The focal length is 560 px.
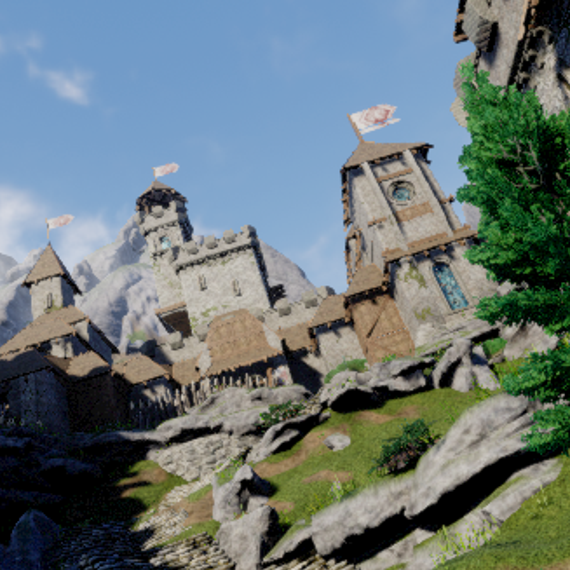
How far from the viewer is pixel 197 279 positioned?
70.6m

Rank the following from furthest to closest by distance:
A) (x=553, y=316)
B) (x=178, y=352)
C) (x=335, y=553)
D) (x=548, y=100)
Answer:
(x=178, y=352), (x=548, y=100), (x=335, y=553), (x=553, y=316)

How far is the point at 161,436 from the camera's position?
31116 mm

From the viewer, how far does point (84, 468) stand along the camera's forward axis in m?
28.5

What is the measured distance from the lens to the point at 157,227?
78953mm

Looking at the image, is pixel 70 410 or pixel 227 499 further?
pixel 70 410

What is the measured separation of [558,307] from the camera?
7.30 m

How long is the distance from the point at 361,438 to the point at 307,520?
617 cm

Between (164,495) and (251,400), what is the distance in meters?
7.13

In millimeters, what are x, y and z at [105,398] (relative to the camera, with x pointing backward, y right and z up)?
(-38698, -12211, -7807)

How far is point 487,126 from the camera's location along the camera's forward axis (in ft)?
28.9

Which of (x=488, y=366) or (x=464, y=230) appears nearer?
(x=488, y=366)

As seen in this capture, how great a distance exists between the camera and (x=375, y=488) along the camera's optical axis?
1394cm

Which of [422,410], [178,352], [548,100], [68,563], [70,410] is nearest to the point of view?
[68,563]

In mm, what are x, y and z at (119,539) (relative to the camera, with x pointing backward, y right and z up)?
(-20496, -6008, -9328)

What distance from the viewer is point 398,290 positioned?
38.3 m

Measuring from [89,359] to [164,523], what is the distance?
23232 millimetres

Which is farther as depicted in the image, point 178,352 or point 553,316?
point 178,352

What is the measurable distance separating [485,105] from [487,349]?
74.7 ft

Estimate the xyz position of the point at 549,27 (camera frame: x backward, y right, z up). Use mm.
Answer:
(-19148, 9229, 8933)

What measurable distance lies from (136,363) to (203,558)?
95.7 ft

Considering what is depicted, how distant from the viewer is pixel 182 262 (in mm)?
71975

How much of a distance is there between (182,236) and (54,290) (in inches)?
995
